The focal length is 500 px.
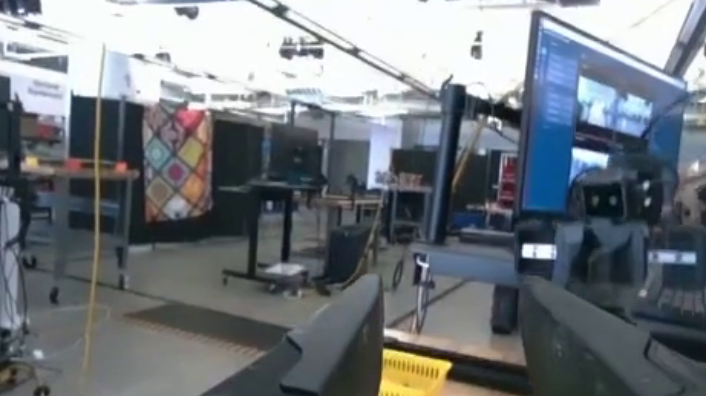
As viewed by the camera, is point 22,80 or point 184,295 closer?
point 184,295

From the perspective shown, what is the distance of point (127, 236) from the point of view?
4569mm

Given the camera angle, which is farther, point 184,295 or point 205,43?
point 205,43

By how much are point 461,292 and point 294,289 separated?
1.490 meters

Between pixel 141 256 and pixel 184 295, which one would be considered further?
pixel 141 256

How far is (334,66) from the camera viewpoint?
5511mm

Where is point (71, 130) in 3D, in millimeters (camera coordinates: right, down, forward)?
(-2632, -631, 4988)

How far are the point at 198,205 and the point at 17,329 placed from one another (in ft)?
9.613

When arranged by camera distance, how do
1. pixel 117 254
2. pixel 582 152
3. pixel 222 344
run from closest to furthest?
pixel 582 152 → pixel 222 344 → pixel 117 254

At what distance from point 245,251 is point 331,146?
1.561 metres

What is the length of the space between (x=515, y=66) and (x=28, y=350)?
4.579m

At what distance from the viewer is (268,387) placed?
0.061 m

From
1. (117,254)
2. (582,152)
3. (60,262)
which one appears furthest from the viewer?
(117,254)

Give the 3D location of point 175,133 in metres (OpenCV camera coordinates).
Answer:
(-1.895, -0.691, 5.616)

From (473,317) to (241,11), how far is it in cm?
404.3

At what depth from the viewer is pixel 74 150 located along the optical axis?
498.9 cm

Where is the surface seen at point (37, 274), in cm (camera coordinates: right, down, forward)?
(-255.3, 62.9, 431.3)

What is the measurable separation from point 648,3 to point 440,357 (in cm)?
431.6

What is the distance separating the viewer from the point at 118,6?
5.242 meters

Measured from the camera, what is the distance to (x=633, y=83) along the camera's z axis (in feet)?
3.829

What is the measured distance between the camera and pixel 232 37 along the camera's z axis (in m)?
5.688

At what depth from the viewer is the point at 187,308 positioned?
382.2 centimetres

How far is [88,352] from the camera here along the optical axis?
291.2 centimetres
